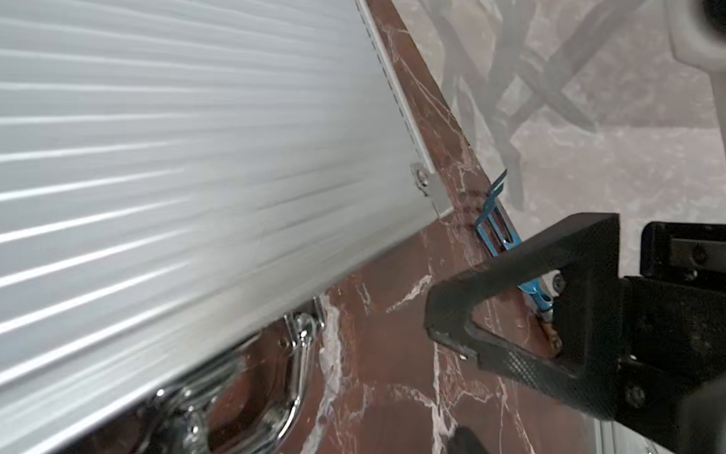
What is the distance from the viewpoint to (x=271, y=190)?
0.324 feet

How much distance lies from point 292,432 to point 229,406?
2.8 cm

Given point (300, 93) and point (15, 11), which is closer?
point (15, 11)

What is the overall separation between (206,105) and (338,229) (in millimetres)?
43

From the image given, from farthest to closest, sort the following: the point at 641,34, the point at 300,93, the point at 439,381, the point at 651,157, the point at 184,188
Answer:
the point at 651,157 → the point at 641,34 → the point at 439,381 → the point at 300,93 → the point at 184,188

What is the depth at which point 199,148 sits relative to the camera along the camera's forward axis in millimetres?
85

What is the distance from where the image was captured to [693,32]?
13.0cm

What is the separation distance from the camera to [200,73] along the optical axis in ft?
0.295

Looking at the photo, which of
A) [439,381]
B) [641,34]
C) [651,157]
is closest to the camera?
[439,381]

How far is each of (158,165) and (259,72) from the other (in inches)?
1.50

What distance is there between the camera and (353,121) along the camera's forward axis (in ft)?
0.445

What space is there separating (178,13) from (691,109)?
45.1 centimetres

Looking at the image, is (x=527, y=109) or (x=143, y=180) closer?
(x=143, y=180)

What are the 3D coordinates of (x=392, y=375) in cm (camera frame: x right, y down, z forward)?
(1.3, 6.3, 21.6)

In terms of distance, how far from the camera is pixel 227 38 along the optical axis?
10.0cm

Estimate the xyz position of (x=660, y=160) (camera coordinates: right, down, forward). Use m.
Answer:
(0.271, -0.058, 0.430)

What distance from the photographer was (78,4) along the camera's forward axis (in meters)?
0.072

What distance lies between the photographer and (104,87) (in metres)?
0.071

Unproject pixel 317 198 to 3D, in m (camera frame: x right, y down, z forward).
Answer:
(-0.012, -0.007, 0.111)

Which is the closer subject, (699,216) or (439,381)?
(439,381)

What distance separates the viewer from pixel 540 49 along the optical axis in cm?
41.9

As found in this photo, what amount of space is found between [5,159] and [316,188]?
0.064 m

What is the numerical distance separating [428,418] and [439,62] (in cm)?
33.2
